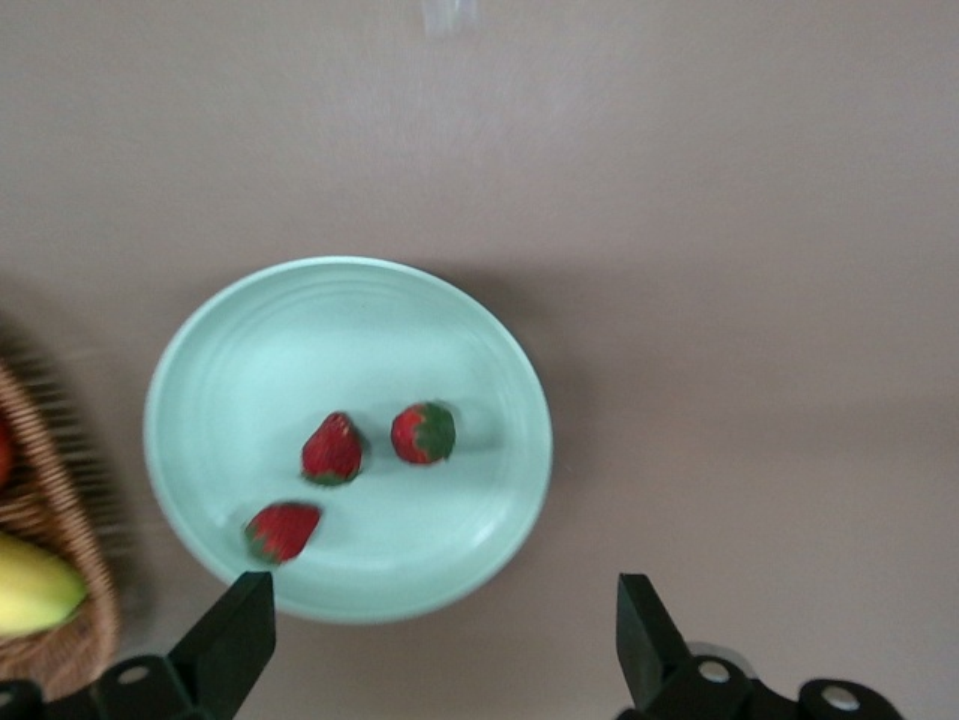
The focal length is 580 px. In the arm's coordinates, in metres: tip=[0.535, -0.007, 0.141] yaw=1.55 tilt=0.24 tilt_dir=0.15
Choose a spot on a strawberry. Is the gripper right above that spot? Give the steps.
Strawberry: at (424, 431)
Where the gripper would land: (451, 395)
Offset right in the picture: about -0.013 m
Offset up in the picture: about -0.007 m
Picture right, in the arm's axes = (cos(yaw), sin(yaw)) = (cos(1.55), sin(1.55)) = (0.021, 1.000)
Picture up, in the arm's axes = (-sin(yaw), cos(yaw)) = (-1.000, 0.021)
Move = offset right * picture right + offset up * picture up = -0.013 * (0.021, 1.000) + (-0.007) * (-1.000, 0.021) = (0.007, -0.013) m
Goal = tip + move = (0.535, -0.007) + (0.007, -0.013) = (0.542, -0.020) m
Length of the move = sqrt(0.007^2 + (-0.013)^2) = 0.015 m
Lined up (within 0.02 m)? 0.015 < 0.02, so yes
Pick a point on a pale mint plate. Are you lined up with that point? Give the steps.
Pale mint plate: at (310, 338)
Where the gripper would land: (451, 395)
Offset right in the picture: about -0.069 m
Offset up in the picture: about 0.034 m
Picture right, in the arm's axes = (cos(yaw), sin(yaw)) = (cos(1.55), sin(1.55)) = (0.021, 1.000)
Picture up, in the arm's axes = (-sin(yaw), cos(yaw)) = (-1.000, 0.021)
Move = offset right * picture right + offset up * picture up = -0.069 * (0.021, 1.000) + 0.034 * (-1.000, 0.021) = (-0.035, -0.068) m
Goal = tip + move = (0.535, -0.007) + (-0.035, -0.068) = (0.500, -0.075) m
Length of the move = sqrt((-0.035)^2 + (-0.068)^2) = 0.076 m
Lined up (within 0.02 m)? 0.076 >= 0.02, so no
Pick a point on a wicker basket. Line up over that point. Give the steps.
Wicker basket: at (41, 509)
Where the gripper would land: (451, 395)
Offset right in the picture: about -0.216 m
Offset up in the picture: about -0.052 m
Picture right, in the arm's axes = (cos(yaw), sin(yaw)) = (cos(1.55), sin(1.55)) = (0.021, 1.000)
Picture up, in the arm's axes = (-sin(yaw), cos(yaw)) = (-1.000, 0.021)
Move = offset right * picture right + offset up * picture up = -0.216 * (0.021, 1.000) + (-0.052) * (-1.000, 0.021) = (0.047, -0.217) m
Goal = tip + move = (0.535, -0.007) + (0.047, -0.217) = (0.582, -0.224) m
Length of the move = sqrt(0.047^2 + (-0.217)^2) = 0.222 m
Lined up to begin with (within 0.02 m)? 0.222 >= 0.02, so no
